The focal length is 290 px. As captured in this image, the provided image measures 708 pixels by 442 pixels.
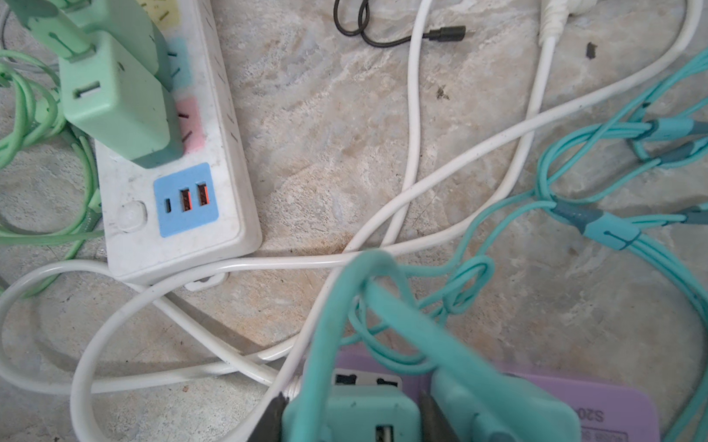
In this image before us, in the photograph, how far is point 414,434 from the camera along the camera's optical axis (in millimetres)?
73

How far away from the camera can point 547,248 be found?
0.173 metres

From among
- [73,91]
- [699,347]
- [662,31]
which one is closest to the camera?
[73,91]

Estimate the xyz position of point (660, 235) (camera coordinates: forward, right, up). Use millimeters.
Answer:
(171, 179, -8)

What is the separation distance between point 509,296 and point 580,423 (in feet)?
0.205

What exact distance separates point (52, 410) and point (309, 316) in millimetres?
170

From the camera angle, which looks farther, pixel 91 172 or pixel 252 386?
pixel 91 172

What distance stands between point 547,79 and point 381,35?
0.114 m

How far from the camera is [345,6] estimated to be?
0.754 ft

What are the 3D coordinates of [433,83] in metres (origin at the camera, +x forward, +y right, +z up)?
(0.208, 0.054, 0.086)

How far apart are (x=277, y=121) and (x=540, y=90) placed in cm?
17.2

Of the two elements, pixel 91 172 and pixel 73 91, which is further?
pixel 91 172

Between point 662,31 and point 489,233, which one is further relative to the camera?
point 662,31

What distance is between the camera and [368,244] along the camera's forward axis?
0.594ft

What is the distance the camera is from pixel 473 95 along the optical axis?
20.3 centimetres

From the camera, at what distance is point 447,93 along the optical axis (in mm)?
205

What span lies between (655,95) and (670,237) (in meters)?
0.076

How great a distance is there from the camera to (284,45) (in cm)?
22.5

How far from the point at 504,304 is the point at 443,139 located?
0.338 feet

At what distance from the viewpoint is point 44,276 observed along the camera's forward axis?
0.617 ft

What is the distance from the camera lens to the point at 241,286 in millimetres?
181

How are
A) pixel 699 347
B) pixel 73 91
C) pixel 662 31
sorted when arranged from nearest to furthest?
pixel 73 91 < pixel 699 347 < pixel 662 31

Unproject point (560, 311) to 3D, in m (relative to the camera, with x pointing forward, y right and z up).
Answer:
(0.164, 0.118, -0.049)
